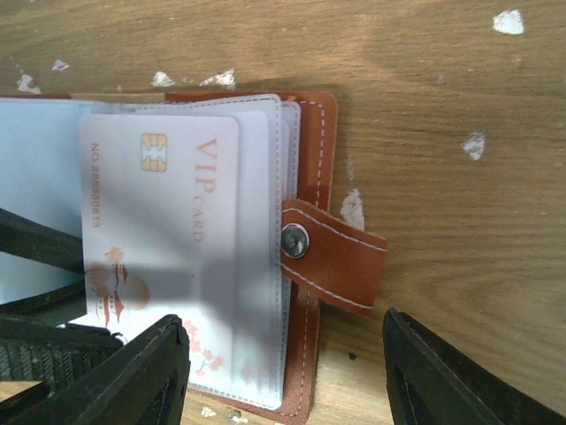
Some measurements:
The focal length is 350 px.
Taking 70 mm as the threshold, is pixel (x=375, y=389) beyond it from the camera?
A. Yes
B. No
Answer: A
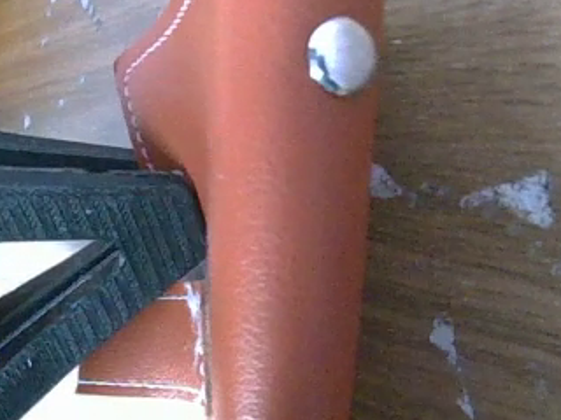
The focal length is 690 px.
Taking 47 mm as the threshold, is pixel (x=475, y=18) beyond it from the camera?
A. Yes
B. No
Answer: A
